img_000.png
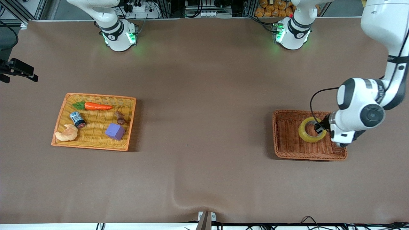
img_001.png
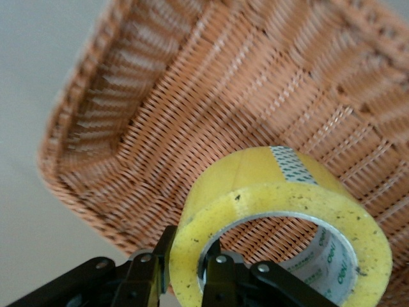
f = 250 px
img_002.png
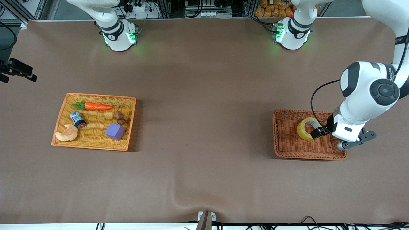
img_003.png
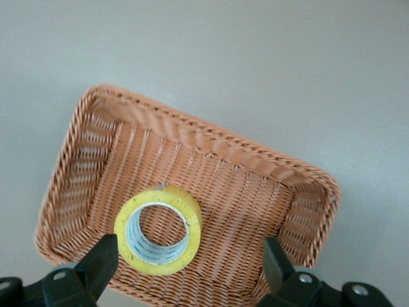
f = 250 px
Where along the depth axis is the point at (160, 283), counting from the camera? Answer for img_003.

~13.4 inches

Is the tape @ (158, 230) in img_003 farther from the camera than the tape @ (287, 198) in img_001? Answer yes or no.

yes

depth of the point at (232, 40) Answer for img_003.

~13.9 inches

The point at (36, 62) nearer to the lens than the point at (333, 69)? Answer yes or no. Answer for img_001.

no

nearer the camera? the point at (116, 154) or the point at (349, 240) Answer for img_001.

the point at (349, 240)

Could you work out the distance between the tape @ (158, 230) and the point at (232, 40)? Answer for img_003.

~11.7 inches

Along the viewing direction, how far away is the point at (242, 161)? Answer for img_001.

~5.4 inches

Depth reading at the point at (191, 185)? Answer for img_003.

~14.2 inches

